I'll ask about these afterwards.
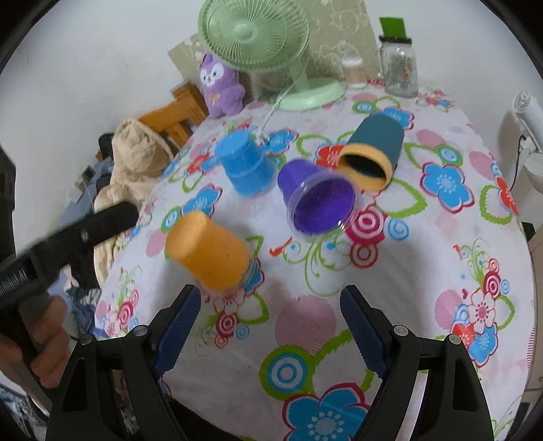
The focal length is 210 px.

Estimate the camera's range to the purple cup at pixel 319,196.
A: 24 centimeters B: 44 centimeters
A
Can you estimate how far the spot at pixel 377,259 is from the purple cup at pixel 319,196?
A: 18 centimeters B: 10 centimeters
B
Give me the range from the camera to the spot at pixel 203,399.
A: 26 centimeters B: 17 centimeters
B
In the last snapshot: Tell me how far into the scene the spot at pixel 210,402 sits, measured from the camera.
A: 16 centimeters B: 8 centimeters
A
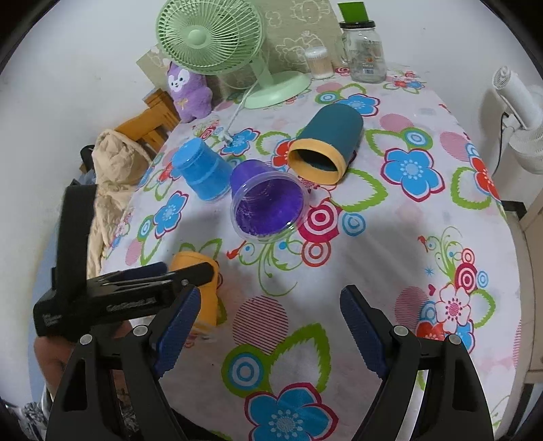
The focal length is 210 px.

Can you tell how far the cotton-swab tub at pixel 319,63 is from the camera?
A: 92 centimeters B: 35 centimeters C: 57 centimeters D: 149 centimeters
B
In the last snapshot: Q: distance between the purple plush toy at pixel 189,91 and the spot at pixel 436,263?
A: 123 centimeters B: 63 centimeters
B
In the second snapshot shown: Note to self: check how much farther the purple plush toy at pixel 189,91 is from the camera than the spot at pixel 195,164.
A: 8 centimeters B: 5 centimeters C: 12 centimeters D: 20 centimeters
D
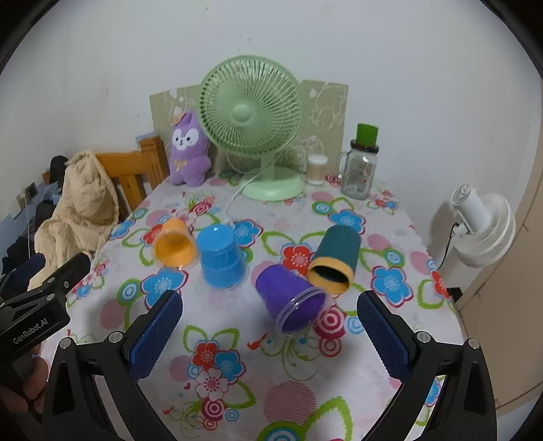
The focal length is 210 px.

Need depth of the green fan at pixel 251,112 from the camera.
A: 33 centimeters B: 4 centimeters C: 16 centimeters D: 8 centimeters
A
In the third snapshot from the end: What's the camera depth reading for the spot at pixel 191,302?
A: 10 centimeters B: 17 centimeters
A
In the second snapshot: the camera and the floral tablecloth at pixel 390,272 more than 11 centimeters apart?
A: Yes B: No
A
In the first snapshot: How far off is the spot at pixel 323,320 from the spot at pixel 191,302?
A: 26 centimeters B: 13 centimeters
B
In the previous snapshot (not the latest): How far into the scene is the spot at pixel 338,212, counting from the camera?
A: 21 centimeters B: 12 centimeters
A
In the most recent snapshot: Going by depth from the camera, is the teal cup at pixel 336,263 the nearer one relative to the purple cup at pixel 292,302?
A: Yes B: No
B
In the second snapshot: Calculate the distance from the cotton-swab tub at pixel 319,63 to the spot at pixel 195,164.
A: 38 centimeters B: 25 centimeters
A
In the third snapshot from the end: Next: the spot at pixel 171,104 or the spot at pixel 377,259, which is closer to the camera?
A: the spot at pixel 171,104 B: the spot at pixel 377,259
B
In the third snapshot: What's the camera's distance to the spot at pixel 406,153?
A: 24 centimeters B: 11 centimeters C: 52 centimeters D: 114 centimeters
C
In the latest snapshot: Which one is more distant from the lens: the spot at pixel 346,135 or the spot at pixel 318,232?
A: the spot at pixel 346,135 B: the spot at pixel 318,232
A
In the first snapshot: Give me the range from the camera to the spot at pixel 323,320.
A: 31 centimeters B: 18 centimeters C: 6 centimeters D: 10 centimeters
B
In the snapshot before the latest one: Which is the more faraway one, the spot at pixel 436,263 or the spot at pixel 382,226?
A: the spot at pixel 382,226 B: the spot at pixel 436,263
A
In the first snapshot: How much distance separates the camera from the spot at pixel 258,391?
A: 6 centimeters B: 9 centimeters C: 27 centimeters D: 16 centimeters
D
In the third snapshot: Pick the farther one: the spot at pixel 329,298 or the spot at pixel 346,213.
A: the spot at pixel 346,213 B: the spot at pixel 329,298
A
